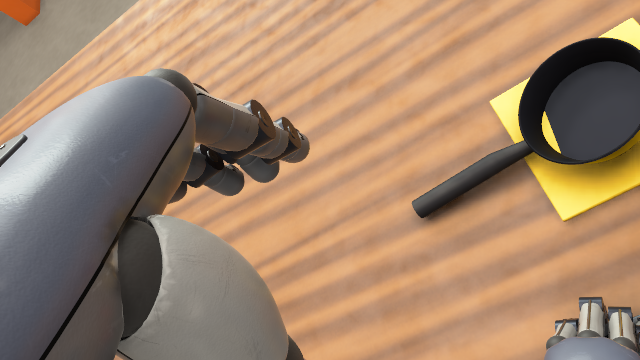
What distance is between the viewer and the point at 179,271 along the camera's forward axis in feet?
0.314

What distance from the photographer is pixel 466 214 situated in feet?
1.825

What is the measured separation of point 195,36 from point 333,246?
52.3cm

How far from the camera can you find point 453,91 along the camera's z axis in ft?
2.032

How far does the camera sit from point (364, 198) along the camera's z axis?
0.631 m

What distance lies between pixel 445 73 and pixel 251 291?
57.3cm

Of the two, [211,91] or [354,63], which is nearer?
[354,63]

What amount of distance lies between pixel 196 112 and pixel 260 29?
2.454 feet

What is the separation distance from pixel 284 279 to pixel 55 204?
57.7cm

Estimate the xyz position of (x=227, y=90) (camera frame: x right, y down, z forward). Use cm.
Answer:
(-14.8, -14.4, 84.3)

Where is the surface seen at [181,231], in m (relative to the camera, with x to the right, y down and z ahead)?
(-0.027, 0.010, 0.101)

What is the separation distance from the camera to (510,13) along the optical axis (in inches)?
24.28

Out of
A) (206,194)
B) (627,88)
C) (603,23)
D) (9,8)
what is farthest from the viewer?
(9,8)

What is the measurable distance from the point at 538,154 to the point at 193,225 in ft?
1.534

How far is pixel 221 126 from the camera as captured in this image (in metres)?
0.156

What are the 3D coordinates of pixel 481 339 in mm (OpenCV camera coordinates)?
(155, 153, 503)

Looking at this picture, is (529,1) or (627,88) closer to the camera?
(627,88)

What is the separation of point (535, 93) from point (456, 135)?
95 millimetres

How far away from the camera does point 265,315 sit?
0.110 m

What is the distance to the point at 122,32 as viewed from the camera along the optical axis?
43.15 inches

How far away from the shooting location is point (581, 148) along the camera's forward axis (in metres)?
0.508

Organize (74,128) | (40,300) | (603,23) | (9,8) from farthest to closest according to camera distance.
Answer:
(9,8) → (603,23) → (74,128) → (40,300)

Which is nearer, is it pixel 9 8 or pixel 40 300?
pixel 40 300
